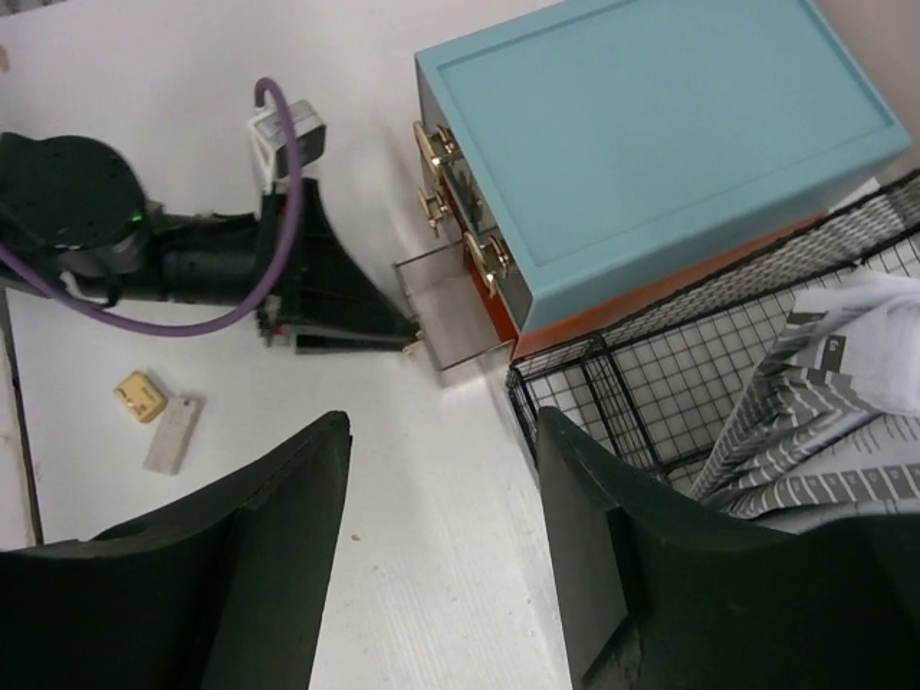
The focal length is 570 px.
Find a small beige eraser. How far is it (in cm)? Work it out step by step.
Pixel: (138, 394)
Edges: (125, 379), (157, 414)
Size in pixels = sqrt((157 - 125)^2 + (414 - 379)^2) = 47 px
Real size ≈ 3.5 cm
Distance from the camera = focal length * real size / size in pixels = 570 * 3.5 / 47 = 42.4 cm
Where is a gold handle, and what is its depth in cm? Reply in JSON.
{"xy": [436, 209], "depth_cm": 40.9}
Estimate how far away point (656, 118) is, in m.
0.31
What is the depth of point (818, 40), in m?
0.33
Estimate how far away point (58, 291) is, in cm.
32.0
